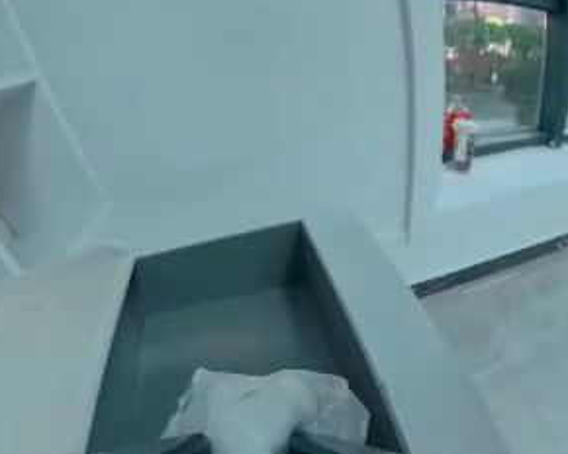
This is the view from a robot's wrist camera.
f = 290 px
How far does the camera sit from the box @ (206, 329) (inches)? 7.7 inches
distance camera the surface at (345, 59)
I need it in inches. 25.1 inches
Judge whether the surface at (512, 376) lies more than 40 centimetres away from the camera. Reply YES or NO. YES
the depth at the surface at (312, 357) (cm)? 17.2 centimetres
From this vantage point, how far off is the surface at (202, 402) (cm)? 9.6 centimetres
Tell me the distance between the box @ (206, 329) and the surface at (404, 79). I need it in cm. 75.9 centimetres
